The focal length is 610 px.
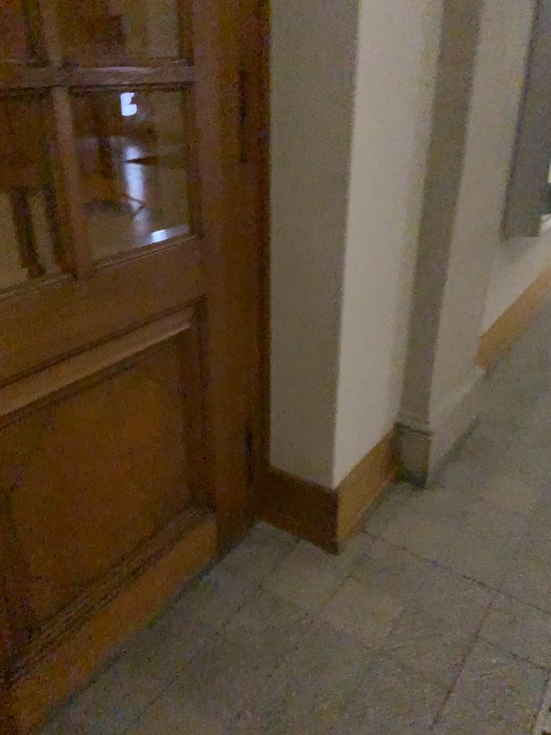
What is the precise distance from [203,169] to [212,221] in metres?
0.12

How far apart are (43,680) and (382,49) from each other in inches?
68.7

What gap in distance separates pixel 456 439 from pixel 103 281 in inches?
70.8

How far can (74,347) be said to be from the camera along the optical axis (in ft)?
4.14

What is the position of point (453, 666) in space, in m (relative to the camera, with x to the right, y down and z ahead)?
(0.47, 0.81, 1.62)

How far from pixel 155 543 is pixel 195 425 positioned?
33 cm

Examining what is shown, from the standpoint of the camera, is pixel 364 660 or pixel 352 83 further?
pixel 364 660

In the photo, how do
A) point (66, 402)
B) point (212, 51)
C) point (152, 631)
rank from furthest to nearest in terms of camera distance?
point (152, 631) → point (212, 51) → point (66, 402)

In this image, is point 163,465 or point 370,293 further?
point 370,293

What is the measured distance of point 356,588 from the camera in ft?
6.08

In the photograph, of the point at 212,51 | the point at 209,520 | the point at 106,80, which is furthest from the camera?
the point at 209,520

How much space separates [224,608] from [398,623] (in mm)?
506

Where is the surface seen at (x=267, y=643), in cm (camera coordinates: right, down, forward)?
(-2, 78, 168)

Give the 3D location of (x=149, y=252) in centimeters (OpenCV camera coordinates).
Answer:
(-28, -24, 137)

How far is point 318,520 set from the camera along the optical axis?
2014mm

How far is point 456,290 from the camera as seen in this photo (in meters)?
2.24

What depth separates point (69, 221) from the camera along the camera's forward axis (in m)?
1.23

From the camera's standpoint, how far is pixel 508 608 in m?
1.78

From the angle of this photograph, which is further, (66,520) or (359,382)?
(359,382)

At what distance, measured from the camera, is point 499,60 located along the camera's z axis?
1.84m

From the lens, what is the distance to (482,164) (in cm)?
197

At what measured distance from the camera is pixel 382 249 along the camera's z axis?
185 cm

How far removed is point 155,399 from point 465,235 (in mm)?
1260
